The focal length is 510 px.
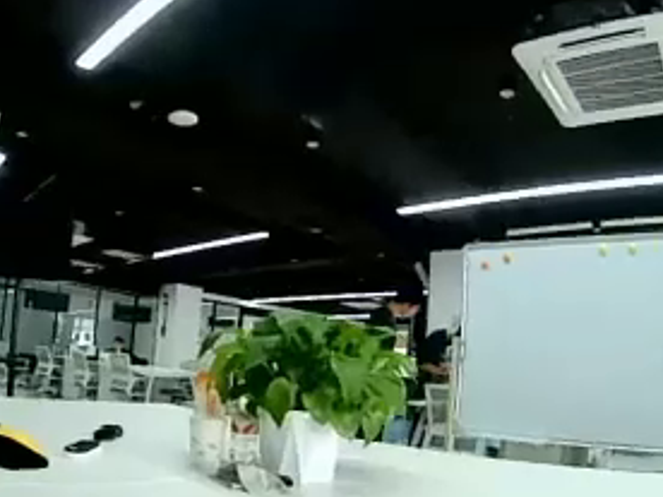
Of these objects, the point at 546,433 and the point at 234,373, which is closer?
the point at 234,373

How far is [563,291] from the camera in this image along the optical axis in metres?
1.380

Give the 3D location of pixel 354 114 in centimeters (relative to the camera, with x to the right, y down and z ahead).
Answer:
(17.5, -95.2, 349.8)

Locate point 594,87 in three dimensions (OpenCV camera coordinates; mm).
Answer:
(1459, -914, 2428)

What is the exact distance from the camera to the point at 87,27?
2.620 m

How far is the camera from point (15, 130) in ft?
12.123

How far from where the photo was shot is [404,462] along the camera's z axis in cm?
106.4

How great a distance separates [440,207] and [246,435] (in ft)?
13.626

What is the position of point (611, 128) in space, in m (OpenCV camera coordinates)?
(2.002, -0.898, 3.151)

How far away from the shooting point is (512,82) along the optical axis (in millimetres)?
2844

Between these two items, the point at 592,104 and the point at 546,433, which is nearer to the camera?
the point at 546,433

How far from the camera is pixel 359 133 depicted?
12.261 ft

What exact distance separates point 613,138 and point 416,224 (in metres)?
2.571

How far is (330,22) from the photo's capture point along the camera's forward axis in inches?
102.61

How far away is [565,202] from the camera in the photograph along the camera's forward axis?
452.7 centimetres

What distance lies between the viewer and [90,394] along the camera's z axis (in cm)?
533.6

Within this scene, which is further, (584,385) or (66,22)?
(66,22)

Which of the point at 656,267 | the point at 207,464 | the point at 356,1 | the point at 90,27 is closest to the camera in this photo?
the point at 207,464

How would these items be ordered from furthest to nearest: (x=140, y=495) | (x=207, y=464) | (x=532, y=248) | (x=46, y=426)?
(x=532, y=248), (x=46, y=426), (x=207, y=464), (x=140, y=495)

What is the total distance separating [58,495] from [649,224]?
5263mm

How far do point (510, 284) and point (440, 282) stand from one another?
14.076 ft

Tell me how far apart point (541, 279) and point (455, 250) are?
4386 millimetres

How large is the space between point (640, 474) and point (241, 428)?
0.870 m
